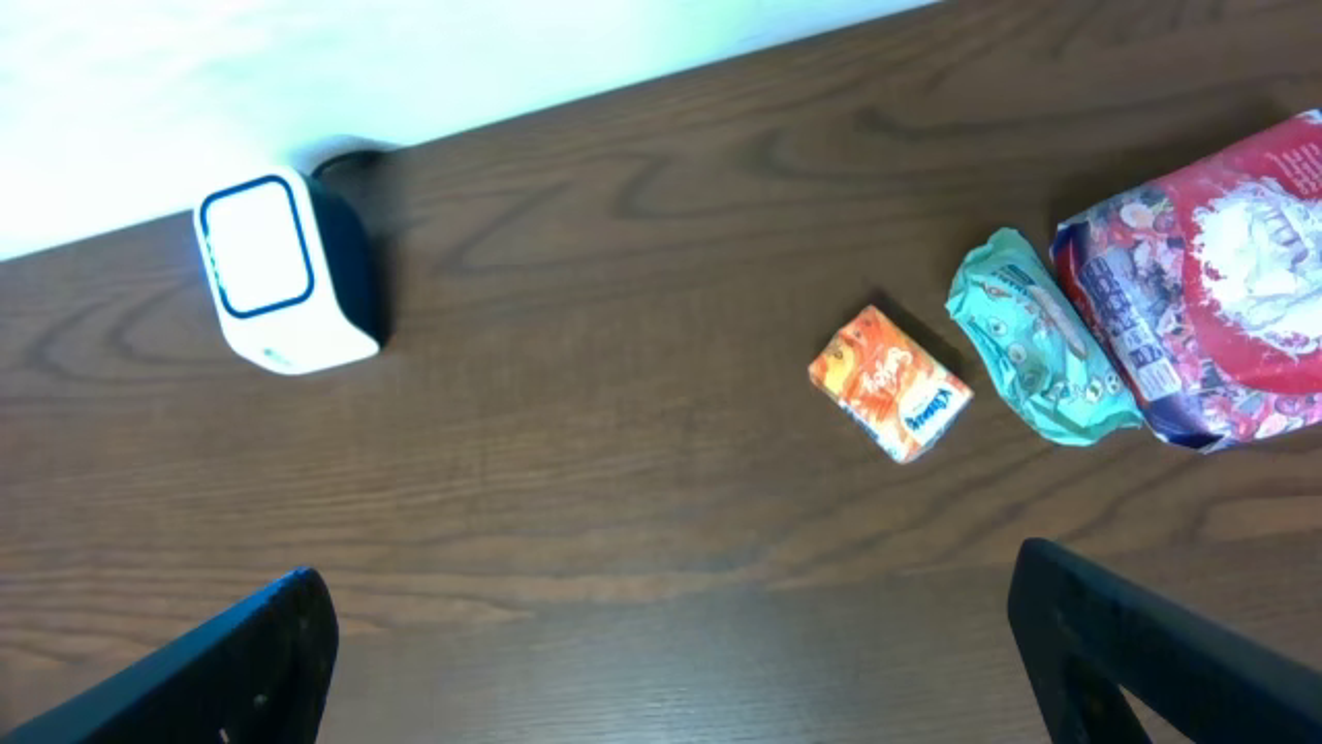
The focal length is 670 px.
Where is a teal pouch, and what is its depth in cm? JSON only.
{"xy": [1062, 389], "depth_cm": 32.9}
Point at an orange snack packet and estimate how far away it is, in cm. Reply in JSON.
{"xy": [874, 370], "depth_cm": 36.3}
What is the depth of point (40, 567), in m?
0.517
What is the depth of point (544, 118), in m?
0.494
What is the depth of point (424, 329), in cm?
47.9
